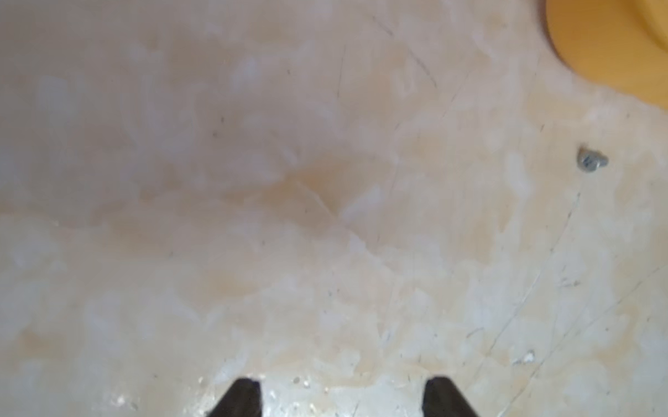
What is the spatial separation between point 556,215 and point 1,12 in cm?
28.6

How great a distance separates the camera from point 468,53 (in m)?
0.197

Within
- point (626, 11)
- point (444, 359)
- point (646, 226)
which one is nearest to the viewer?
point (626, 11)

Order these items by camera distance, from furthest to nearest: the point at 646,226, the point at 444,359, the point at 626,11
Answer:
the point at 646,226 → the point at 444,359 → the point at 626,11

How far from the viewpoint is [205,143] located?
0.175 m

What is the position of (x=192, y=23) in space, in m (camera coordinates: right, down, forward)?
(-0.067, -0.082, 0.173)

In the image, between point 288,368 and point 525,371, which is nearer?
point 288,368

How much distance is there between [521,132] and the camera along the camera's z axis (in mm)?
203

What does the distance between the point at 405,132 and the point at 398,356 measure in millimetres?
108

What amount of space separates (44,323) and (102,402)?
1.62 inches

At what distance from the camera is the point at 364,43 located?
18.7cm

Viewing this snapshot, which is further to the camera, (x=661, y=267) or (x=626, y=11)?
(x=661, y=267)

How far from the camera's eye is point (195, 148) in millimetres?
174

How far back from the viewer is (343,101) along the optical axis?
186mm

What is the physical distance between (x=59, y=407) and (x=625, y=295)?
11.60 inches

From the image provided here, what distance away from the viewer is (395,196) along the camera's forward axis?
7.54 inches

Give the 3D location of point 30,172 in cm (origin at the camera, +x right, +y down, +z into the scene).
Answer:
(-13.3, -1.5, 16.3)

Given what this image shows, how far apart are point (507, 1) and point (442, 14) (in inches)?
1.57

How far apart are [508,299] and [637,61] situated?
4.85 inches

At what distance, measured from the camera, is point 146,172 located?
17.1cm

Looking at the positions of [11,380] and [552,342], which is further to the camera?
[552,342]

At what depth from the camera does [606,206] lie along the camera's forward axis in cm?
21.3

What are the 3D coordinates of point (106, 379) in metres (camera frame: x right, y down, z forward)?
(-0.101, 0.071, 0.170)
